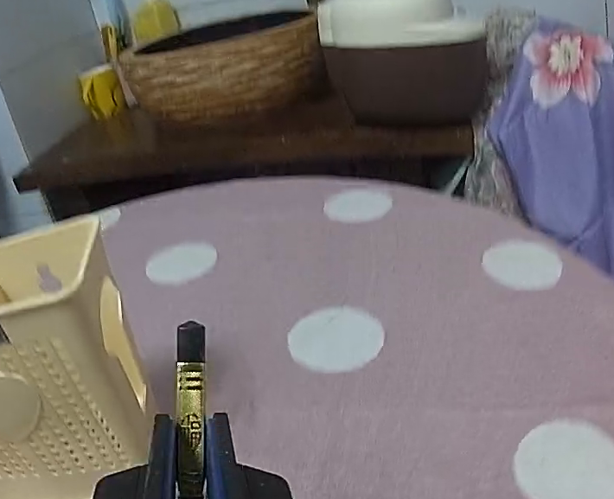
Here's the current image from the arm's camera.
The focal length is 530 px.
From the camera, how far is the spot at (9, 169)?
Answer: Looks like 93.9 cm.
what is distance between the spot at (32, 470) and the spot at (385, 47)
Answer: About 59.6 cm apart.
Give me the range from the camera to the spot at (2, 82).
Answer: Close to 84.6 cm.
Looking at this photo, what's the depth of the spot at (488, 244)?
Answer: Estimated at 45.6 cm.
